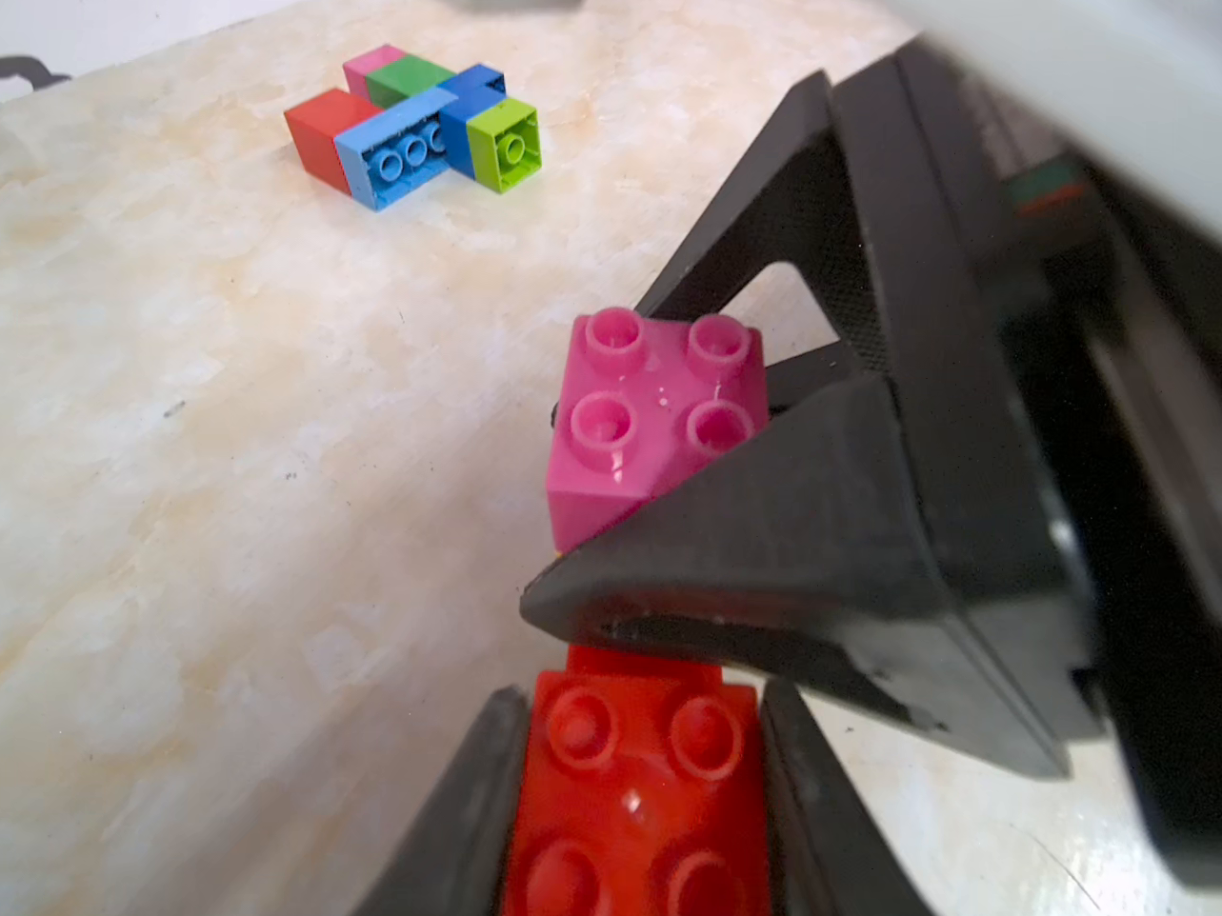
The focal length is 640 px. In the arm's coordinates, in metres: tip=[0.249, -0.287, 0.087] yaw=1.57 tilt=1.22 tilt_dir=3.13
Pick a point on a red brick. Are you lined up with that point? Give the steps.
Red brick: pixel (631, 808)
Spot straight below the gripper: (633, 726)
Offset right in the picture ≈ -0.001 m
Offset up in the picture ≈ -0.012 m
Picture right, in the arm's axes = (cos(yaw), sin(yaw)) = (cos(1.57), sin(1.57)) = (0.001, 1.000)
Picture up, in the arm's axes = (-sin(yaw), cos(yaw)) = (-1.000, 0.001)
Move = offset right × picture right + offset up × picture up = -0.001 × (0.001, 1.000) + (-0.012) × (-1.000, 0.001) = (0.012, -0.001) m
New position = tip + move = (0.249, -0.287) + (0.012, -0.001) = (0.261, -0.288) m
Length of the move = √(0.012² + (-0.001)²) = 0.012 m
Lined up (within 0.02 m)? 0.012 < 0.02, so yes
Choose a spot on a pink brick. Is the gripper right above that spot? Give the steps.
Pink brick: pixel (650, 419)
Spot straight below the gripper: (633, 726)
Offset right in the picture ≈ 0.002 m
Offset up in the picture ≈ 0.030 m
Picture right, in the arm's axes = (cos(yaw), sin(yaw)) = (cos(1.57), sin(1.57)) = (0.001, 1.000)
Picture up, in the arm's axes = (-sin(yaw), cos(yaw)) = (-1.000, 0.001)
Move = offset right × picture right + offset up × picture up = 0.002 × (0.001, 1.000) + 0.030 × (-1.000, 0.001) = (-0.030, 0.002) m
New position = tip + move = (0.249, -0.287) + (-0.030, 0.002) = (0.219, -0.285) m
Length of the move = √((-0.030)² + 0.002²) = 0.030 m
Lined up (within 0.02 m)? 0.030 ≥ 0.02, so no
